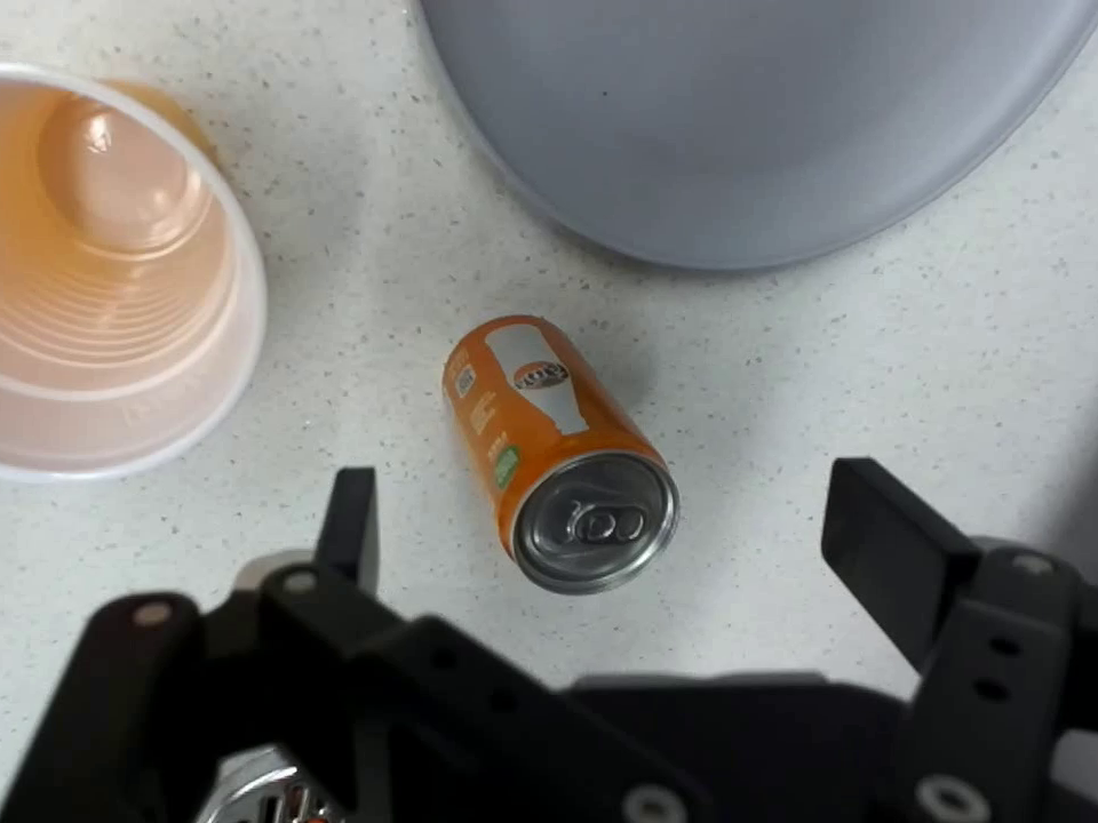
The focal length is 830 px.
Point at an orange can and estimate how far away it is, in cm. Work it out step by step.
Position in the image: (553, 446)
Endpoints: (491, 502), (614, 405)
Span in the image = sqrt((614 - 491)**2 + (502 - 405)**2) = 157 px
Real span ~ 5.0 cm
Distance from the camera = focal length * real span / span in the image = 830 * 5.0 / 157 = 26.4 cm
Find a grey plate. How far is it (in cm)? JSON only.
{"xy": [770, 126], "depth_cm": 31.1}
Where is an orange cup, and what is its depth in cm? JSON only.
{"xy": [26, 286], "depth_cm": 24.1}
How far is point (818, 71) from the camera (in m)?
0.304
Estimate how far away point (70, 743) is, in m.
0.084
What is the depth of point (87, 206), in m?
0.280
